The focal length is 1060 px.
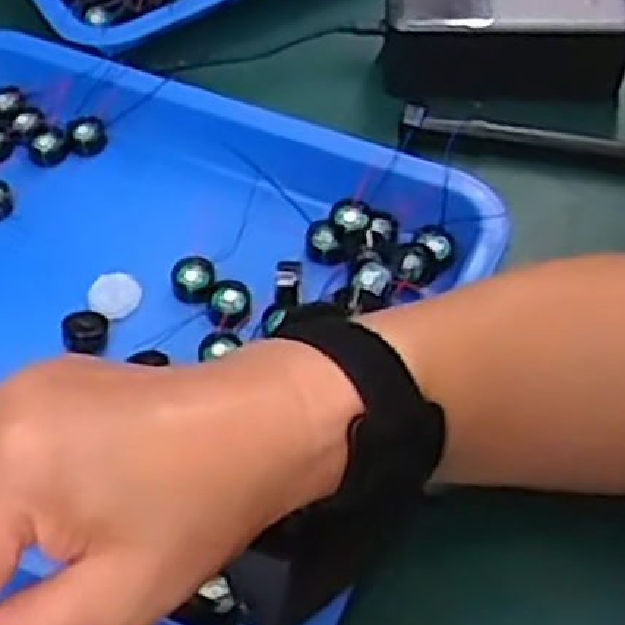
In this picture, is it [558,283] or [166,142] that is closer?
[558,283]

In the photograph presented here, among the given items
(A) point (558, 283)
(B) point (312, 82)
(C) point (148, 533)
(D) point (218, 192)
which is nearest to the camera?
(C) point (148, 533)

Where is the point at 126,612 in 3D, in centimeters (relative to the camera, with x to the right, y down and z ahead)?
(-4.9, 7.8, 28.3)

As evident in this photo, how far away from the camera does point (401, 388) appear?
325mm

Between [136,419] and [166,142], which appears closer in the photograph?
[136,419]

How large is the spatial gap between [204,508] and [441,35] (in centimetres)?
35.9

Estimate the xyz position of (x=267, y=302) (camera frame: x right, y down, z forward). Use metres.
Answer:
(-0.021, -0.005, 0.496)

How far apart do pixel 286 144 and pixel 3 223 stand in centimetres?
14.9

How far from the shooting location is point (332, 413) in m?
0.311

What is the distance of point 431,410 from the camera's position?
0.327m

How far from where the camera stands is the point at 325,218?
1.731 ft

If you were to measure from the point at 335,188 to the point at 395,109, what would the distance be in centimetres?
10.3

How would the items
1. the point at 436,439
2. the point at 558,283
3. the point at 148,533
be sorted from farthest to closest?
1. the point at 558,283
2. the point at 436,439
3. the point at 148,533

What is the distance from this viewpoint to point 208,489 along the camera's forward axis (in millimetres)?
286

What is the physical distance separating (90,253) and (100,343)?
0.057m

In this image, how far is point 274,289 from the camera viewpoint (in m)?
0.499

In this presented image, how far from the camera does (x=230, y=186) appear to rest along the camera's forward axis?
1.769 ft

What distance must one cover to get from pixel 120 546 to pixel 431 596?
0.191m

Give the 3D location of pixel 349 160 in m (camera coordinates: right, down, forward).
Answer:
(0.018, -0.076, 0.528)

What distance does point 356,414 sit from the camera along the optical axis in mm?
314

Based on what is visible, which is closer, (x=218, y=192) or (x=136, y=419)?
(x=136, y=419)

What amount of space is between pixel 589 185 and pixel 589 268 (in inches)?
6.64

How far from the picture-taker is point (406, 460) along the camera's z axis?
1.070 feet
